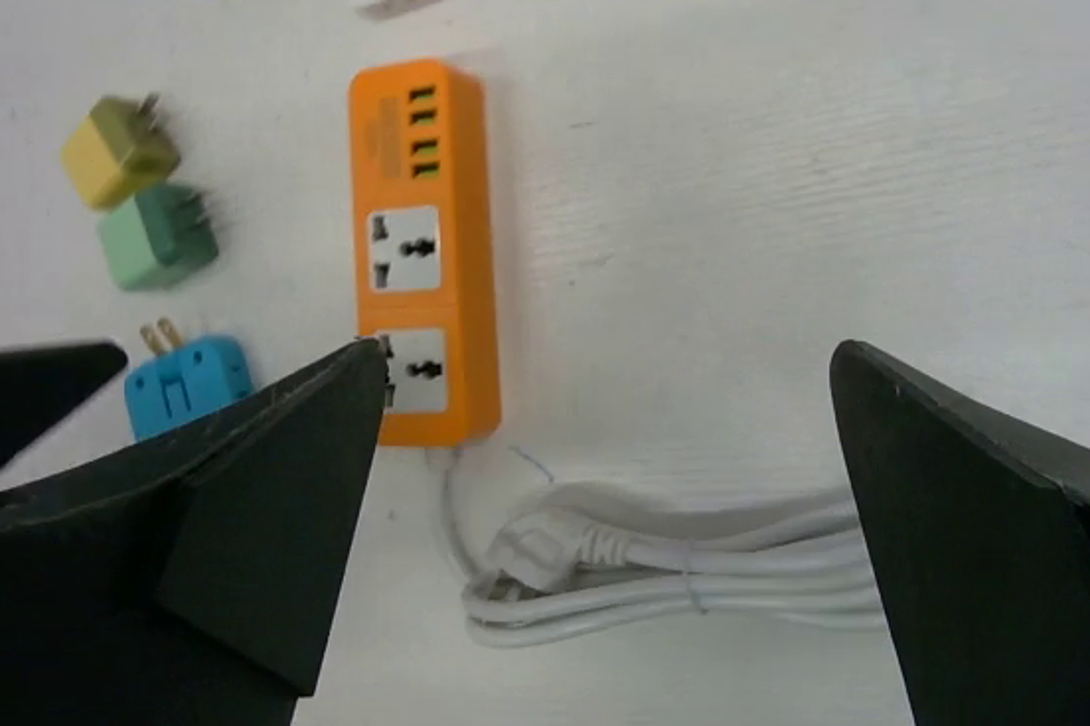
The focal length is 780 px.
### Which would survive longer if the image were gradually cropped from the right: the orange power strip or the green plug?
a) the orange power strip
b) the green plug
b

### Suppose the camera faces due south. Is the green plug on the east or west side of the orange power strip?
a) east
b) west
a

